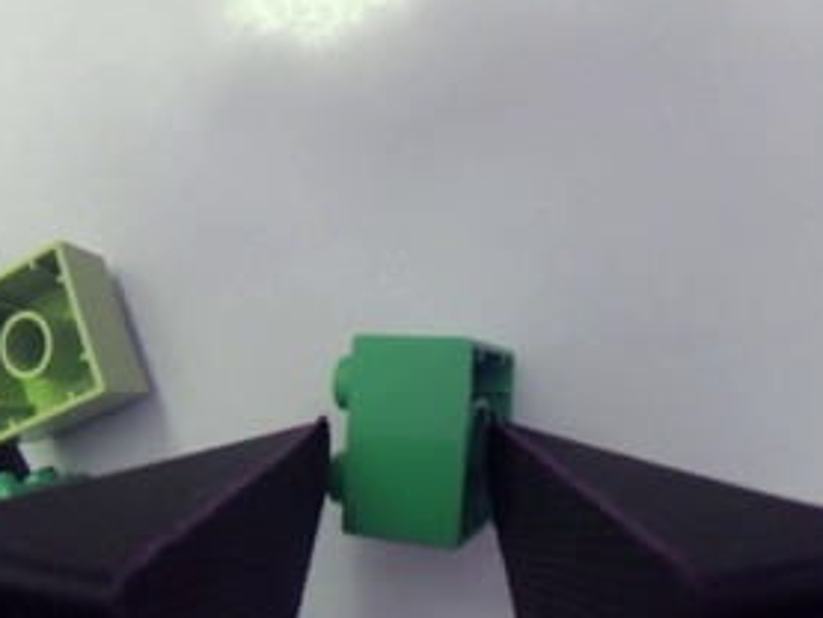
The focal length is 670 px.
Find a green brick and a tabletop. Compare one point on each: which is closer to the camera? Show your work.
Green brick: at (432, 420), depth ≈ 9.8 cm
Tabletop: at (675, 161), depth ≈ 13.5 cm
Compare the depths: 9.8 < 13.5
Closer to the camera: green brick
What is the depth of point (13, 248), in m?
0.144
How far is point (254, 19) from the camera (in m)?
0.149
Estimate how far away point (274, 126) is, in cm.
14.3
